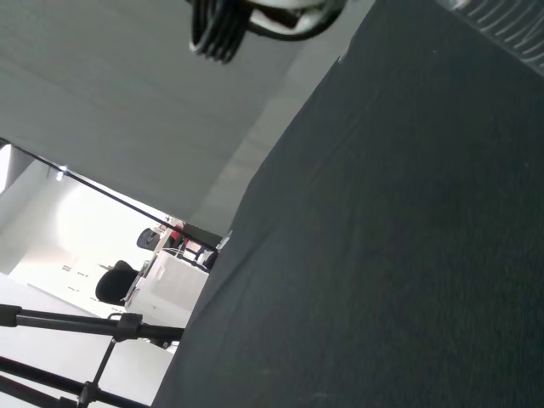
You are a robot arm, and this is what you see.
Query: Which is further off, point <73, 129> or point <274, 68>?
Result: point <73, 129>
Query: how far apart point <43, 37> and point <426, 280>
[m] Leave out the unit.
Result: 1.66
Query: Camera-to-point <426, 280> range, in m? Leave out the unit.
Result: 0.21
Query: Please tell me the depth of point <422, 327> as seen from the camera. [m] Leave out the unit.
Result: 0.20
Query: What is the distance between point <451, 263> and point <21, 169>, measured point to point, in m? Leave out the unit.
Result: 6.28
